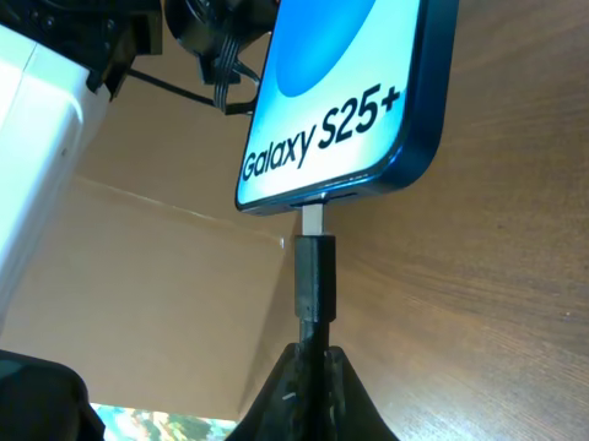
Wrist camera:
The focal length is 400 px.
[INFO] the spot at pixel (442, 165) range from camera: 46.3 cm
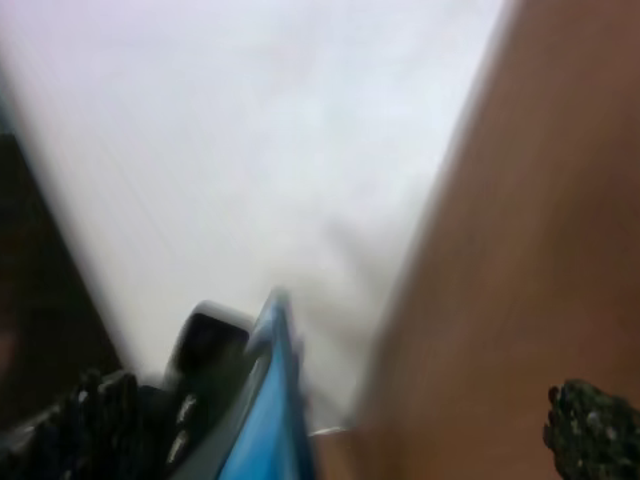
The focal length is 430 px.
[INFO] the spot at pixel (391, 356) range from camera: 73.9 cm
